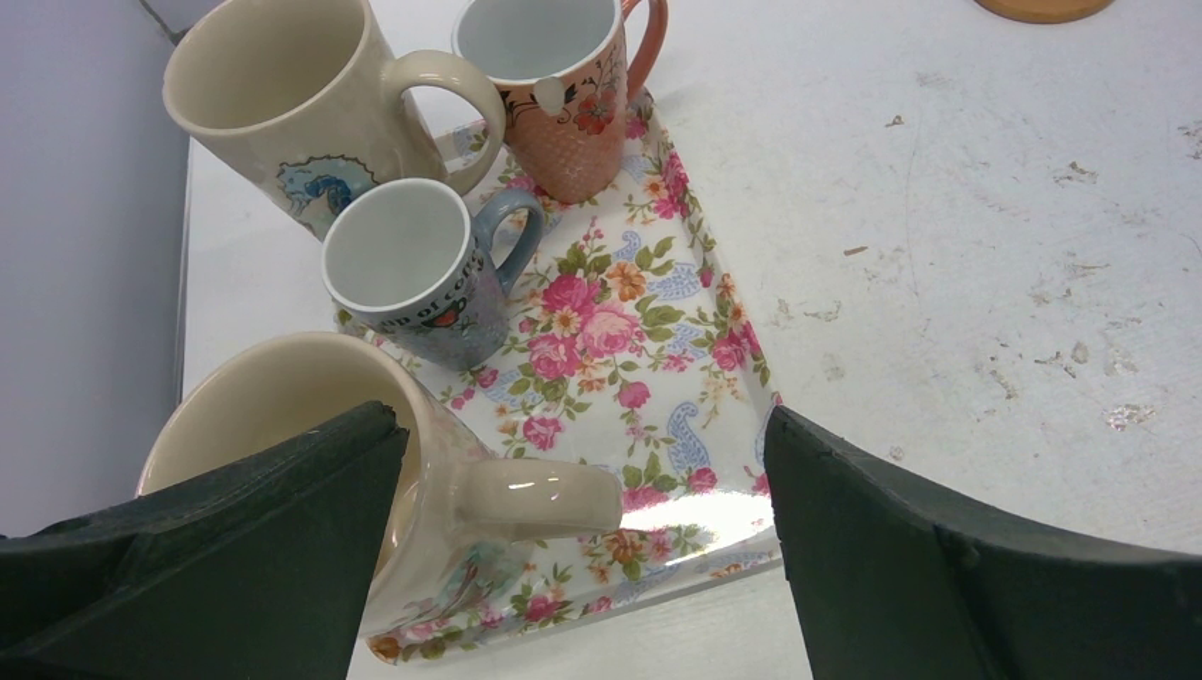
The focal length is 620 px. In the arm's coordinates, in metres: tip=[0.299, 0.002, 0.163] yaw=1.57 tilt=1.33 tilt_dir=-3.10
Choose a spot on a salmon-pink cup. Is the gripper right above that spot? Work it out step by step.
Salmon-pink cup: pixel (545, 46)
Going straight down, the gripper lands at: (606, 467)
Error right in the image ≈ -0.037 m
Error up in the image ≈ 0.230 m
Image right, in the arm's axes = (cos(yaw), sin(yaw)) = (cos(1.57), sin(1.57)) = (0.001, 1.000)
Image up, in the arm's axes = (-sin(yaw), cos(yaw)) = (-1.000, 0.001)
Move = error right * image right + error up * image up = -0.037 * (0.001, 1.000) + 0.230 * (-1.000, 0.001) = (-0.230, -0.037) m
Target = tip + move = (0.299, 0.002) + (-0.230, -0.037) = (0.069, -0.035) m
Length of the move = sqrt((-0.230)^2 + (-0.037)^2) = 0.233 m
Lined up (within 0.02 m)? 0.233 >= 0.02, so no
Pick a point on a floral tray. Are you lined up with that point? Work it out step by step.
Floral tray: pixel (624, 386)
Going straight down, the gripper lands at: (606, 467)
Error right in the image ≈ -0.007 m (as if seen from straight overhead; perspective puts the point's pixel right of the landing spot)
Error up in the image ≈ 0.067 m
Image right, in the arm's axes = (cos(yaw), sin(yaw)) = (cos(1.57), sin(1.57)) = (0.001, 1.000)
Image up, in the arm's axes = (-sin(yaw), cos(yaw)) = (-1.000, 0.001)
Move = error right * image right + error up * image up = -0.007 * (0.001, 1.000) + 0.067 * (-1.000, 0.001) = (-0.067, -0.007) m
Target = tip + move = (0.299, 0.002) + (-0.067, -0.007) = (0.232, -0.005) m
Length of the move = sqrt((-0.067)^2 + (-0.007)^2) = 0.067 m
Lined up (within 0.02 m)? 0.067 >= 0.02, so no
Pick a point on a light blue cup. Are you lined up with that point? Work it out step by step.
Light blue cup: pixel (399, 276)
Going straight down, the gripper lands at: (606, 467)
Error right in the image ≈ -0.108 m
Error up in the image ≈ 0.107 m
Image right, in the arm's axes = (cos(yaw), sin(yaw)) = (cos(1.57), sin(1.57)) = (0.001, 1.000)
Image up, in the arm's axes = (-sin(yaw), cos(yaw)) = (-1.000, 0.001)
Move = error right * image right + error up * image up = -0.108 * (0.001, 1.000) + 0.107 * (-1.000, 0.001) = (-0.107, -0.108) m
Target = tip + move = (0.299, 0.002) + (-0.107, -0.108) = (0.192, -0.106) m
Length of the move = sqrt((-0.107)^2 + (-0.108)^2) = 0.152 m
Lined up (within 0.02 m)? 0.152 >= 0.02, so no
